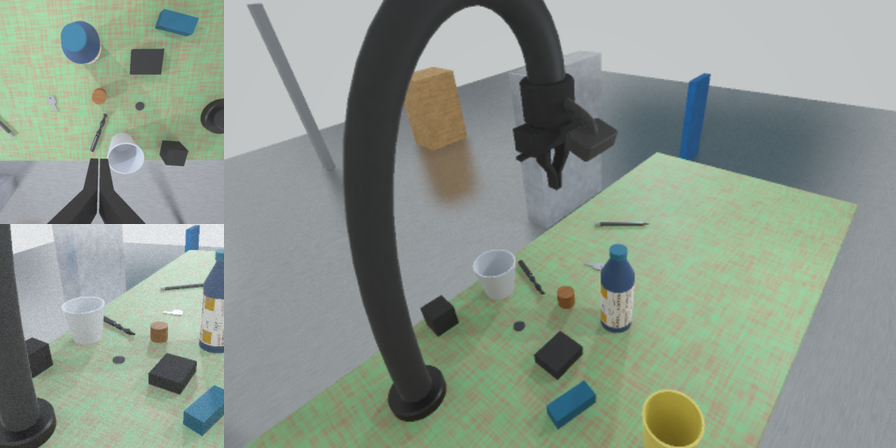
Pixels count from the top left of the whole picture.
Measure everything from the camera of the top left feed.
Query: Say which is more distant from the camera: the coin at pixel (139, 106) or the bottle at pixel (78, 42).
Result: coin
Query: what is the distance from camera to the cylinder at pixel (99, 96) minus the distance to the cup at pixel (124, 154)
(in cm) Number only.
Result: -7.1
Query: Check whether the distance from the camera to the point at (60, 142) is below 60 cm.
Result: Yes.
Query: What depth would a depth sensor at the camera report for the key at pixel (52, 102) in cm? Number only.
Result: 36.5
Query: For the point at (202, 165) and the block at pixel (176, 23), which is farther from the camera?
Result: point at (202, 165)
